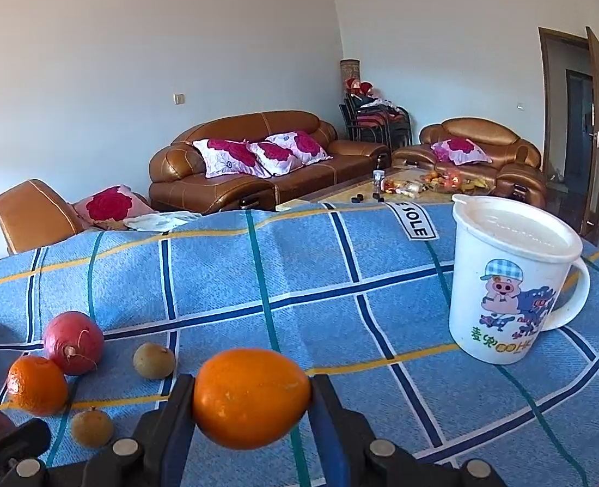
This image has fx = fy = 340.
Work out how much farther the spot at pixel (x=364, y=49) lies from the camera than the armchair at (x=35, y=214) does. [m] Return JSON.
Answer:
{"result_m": 2.9}
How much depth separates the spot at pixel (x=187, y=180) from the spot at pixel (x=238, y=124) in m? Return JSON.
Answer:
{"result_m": 0.5}
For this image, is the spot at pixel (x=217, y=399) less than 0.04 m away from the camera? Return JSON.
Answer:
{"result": false}
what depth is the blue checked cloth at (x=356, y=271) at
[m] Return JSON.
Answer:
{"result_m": 0.3}
